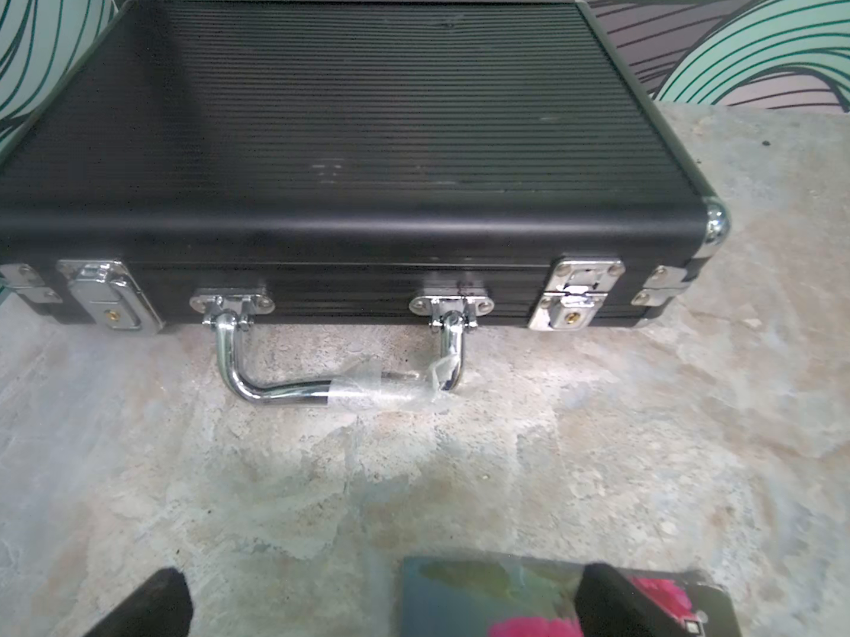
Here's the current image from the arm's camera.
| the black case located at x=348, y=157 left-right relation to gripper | left |
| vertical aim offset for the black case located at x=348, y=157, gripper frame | up by 8.1 centimeters |
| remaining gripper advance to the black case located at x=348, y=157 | 11.9 centimeters |
